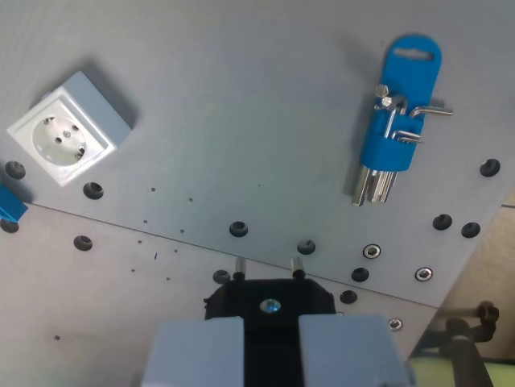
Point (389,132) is 23mm above the table.
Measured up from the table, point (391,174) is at 18mm.
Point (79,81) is 15mm above the table.
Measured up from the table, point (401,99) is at 23mm.
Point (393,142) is 22mm above the table.
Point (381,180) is 19mm above the table.
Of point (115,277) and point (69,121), point (115,277) is lower.
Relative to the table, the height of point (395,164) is 20mm.
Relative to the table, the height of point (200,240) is 0mm.
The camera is 407mm above the table.
